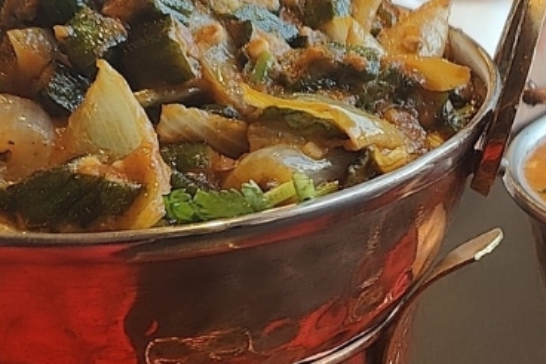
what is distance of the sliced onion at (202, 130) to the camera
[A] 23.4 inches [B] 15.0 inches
B
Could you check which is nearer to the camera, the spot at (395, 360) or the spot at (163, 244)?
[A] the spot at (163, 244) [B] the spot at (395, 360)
A
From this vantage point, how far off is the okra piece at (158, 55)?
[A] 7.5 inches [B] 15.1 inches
B
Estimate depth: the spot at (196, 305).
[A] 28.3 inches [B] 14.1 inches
B
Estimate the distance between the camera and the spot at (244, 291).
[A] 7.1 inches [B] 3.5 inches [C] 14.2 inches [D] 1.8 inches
C
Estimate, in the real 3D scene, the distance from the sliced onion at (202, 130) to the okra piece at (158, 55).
0.8 inches
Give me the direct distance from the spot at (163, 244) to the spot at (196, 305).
0.8 inches
